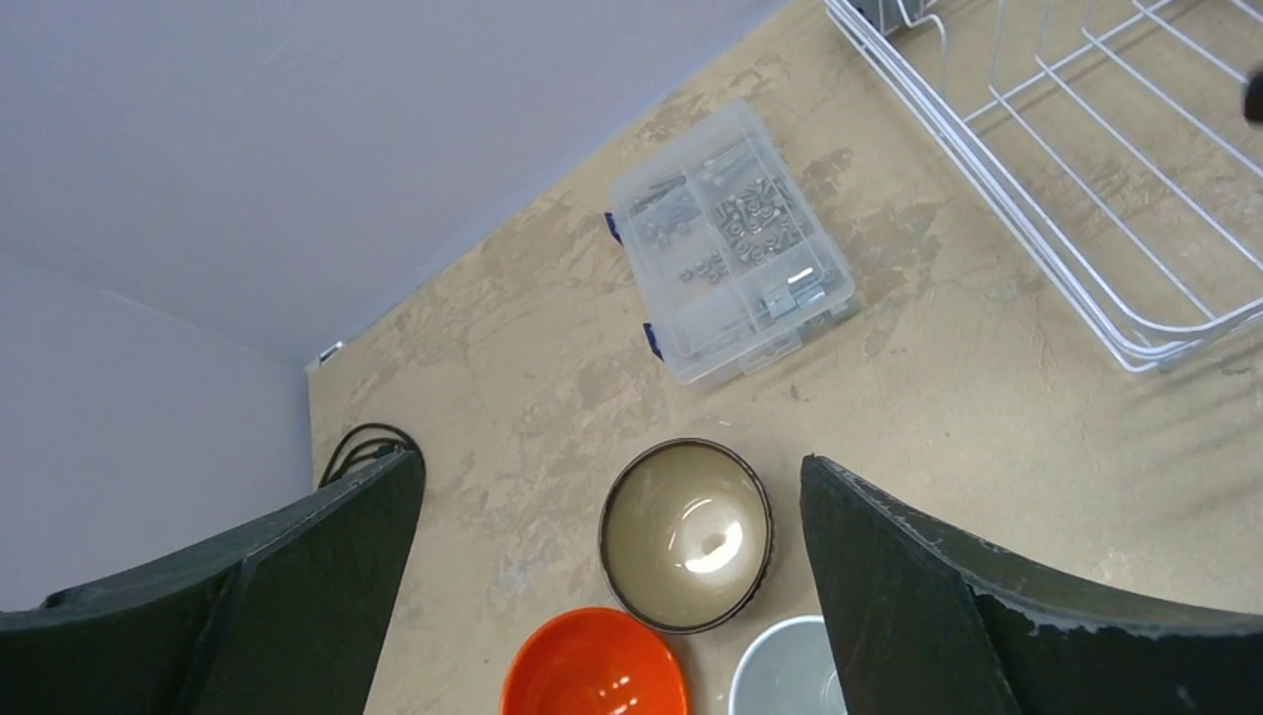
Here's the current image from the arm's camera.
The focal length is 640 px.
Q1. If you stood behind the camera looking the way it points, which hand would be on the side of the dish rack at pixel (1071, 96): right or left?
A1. right

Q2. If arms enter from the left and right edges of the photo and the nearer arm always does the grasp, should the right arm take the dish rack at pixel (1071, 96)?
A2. yes

